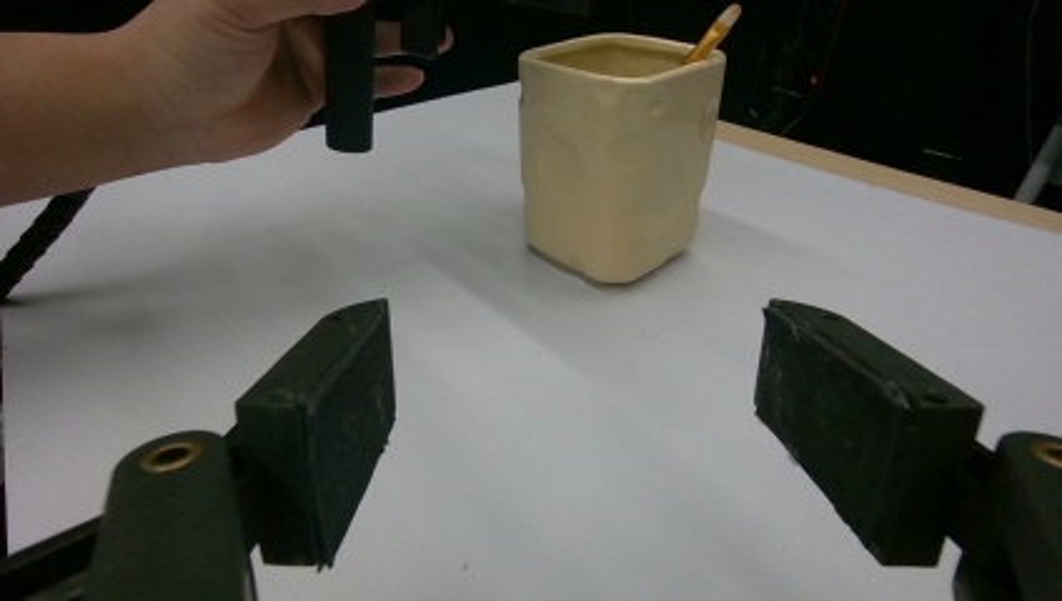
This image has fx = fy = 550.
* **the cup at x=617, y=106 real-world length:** 13.6 cm.
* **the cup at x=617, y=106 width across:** 9.7 cm.
